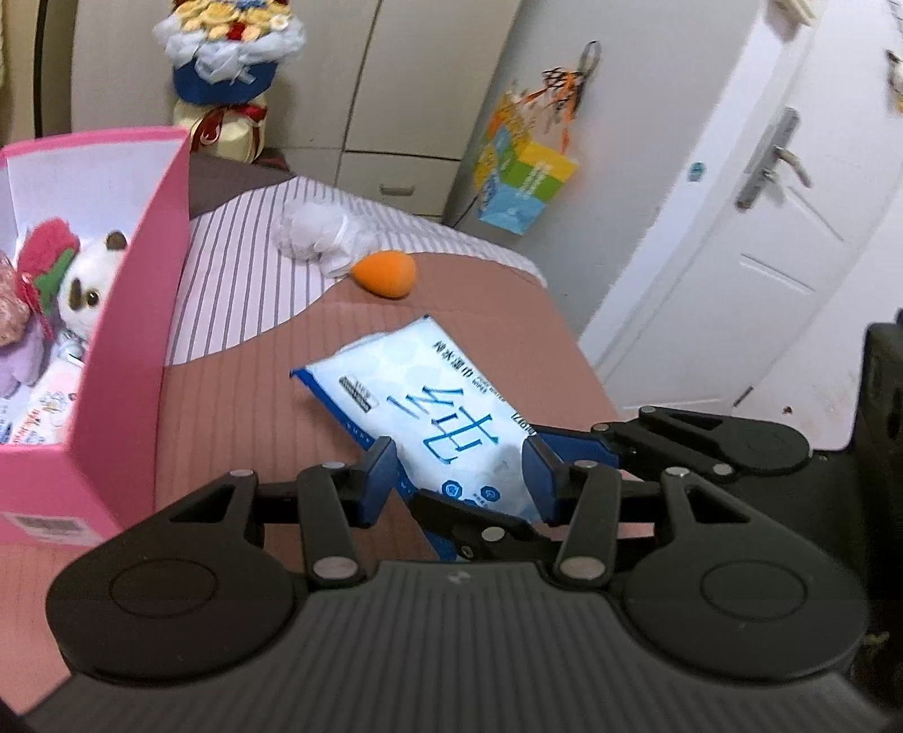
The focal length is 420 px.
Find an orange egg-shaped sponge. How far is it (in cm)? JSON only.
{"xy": [387, 273], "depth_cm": 32.9}
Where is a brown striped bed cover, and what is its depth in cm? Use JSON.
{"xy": [243, 406], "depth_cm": 23.5}
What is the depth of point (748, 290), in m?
0.782
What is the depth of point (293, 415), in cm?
24.5
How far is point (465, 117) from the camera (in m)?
1.001
